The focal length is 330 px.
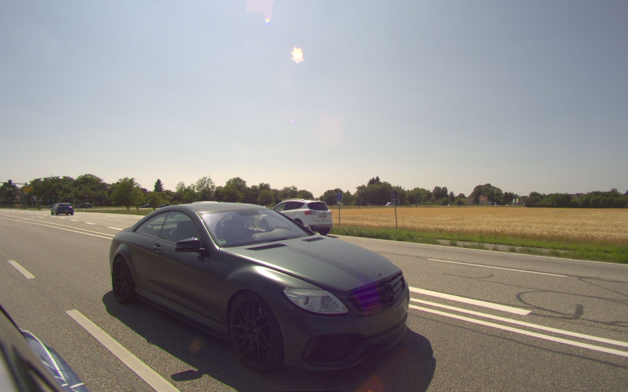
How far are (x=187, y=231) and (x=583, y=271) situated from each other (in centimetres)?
855

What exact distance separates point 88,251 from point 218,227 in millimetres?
7057

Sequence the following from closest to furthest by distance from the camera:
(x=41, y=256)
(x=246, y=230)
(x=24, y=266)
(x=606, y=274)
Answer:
1. (x=246, y=230)
2. (x=606, y=274)
3. (x=24, y=266)
4. (x=41, y=256)

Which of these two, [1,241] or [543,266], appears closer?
[543,266]

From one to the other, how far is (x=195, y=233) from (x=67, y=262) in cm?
494

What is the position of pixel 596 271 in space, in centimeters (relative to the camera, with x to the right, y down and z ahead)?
(655, 169, 743)

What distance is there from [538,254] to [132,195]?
77.1 meters

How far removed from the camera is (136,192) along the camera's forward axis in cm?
7280

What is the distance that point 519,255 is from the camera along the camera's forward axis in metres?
10.0

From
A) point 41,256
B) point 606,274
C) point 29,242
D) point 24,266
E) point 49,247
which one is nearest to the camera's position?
point 606,274

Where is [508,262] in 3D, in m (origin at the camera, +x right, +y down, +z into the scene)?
(5.21, 1.72, 8.52)

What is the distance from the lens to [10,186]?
7831 cm

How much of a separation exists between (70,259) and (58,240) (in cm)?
609

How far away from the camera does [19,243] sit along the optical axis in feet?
40.2

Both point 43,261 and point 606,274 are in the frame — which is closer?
point 606,274

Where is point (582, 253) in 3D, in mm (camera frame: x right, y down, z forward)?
(8661, 1813, 10334)

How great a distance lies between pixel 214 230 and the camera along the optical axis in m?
5.24

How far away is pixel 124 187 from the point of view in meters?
71.4

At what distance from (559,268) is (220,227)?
25.6ft

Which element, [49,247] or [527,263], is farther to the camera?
[49,247]

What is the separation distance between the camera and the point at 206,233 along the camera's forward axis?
5531 mm

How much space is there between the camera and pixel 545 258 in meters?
9.47

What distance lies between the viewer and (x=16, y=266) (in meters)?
7.72
